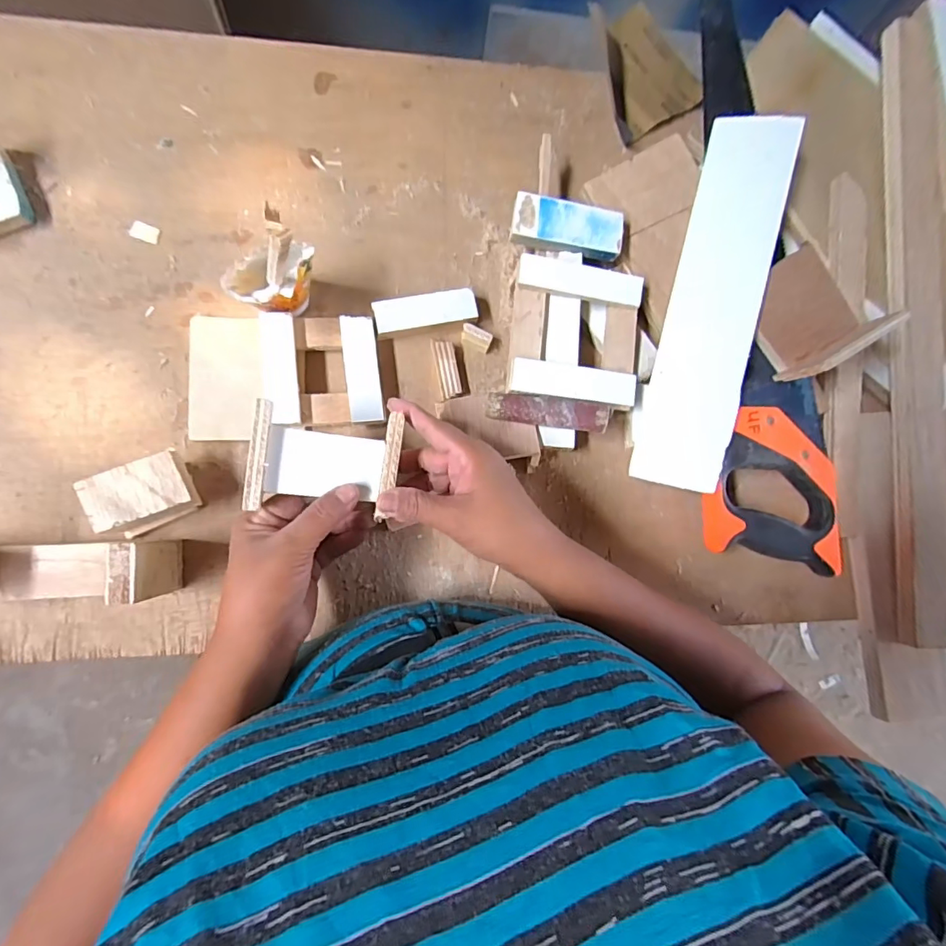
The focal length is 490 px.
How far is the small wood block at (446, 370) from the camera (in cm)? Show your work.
Opposite edges: (442, 339), (452, 399)
True span ≈ 5.2 cm
Apparent span = √((452 − 442)² + (399 − 339)²) = 61 px
Depth = focal length × true span ÷ apparent span = 490 × 5.2 ÷ 61 = 41.8 cm
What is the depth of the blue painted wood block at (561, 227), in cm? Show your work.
Opposite edges: (512, 214), (623, 240)
True span ≈ 9.7 cm
Apparent span = √((623 − 512)² + (240 − 214)²) = 114 px
Depth = focal length × true span ÷ apparent span = 490 × 9.7 ÷ 114 = 41.7 cm
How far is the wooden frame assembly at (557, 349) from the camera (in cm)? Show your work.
Opposite edges: (597, 267), (597, 431)
True span ≈ 14.1 cm
Apparent span = 431 − 267 = 164 px
Depth = focal length × true span ÷ apparent span = 490 × 14.1 ÷ 164 = 42.1 cm
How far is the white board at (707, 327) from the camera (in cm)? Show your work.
Opposite edges: (755, 115), (669, 486)
True span ≈ 32.8 cm
Apparent span = √((755 − 669)² + (486 − 115)²) = 381 px
Depth = focal length × true span ÷ apparent span = 490 × 32.8 ÷ 381 = 42.2 cm
